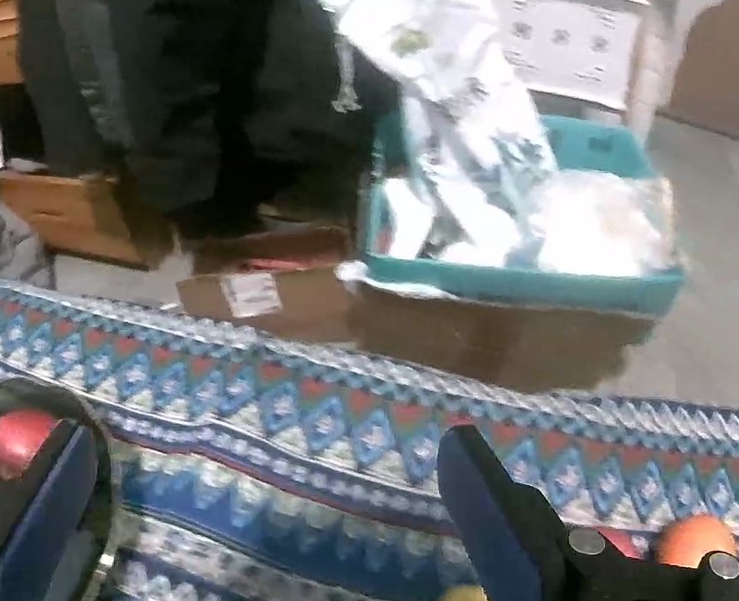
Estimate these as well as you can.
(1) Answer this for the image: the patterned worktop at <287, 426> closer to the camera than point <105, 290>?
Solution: Yes.
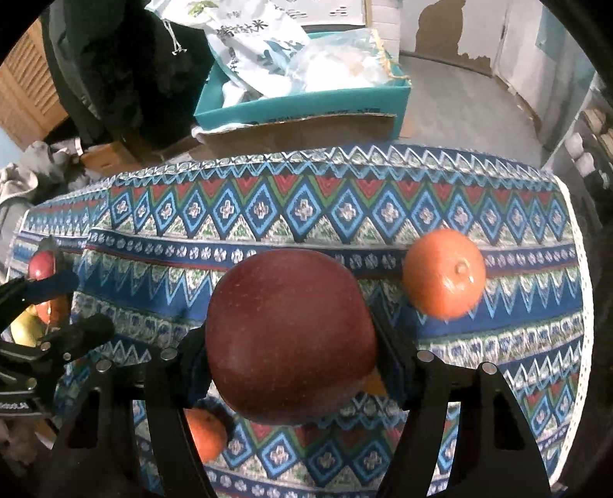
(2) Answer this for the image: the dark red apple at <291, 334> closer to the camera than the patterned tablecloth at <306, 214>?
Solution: Yes.
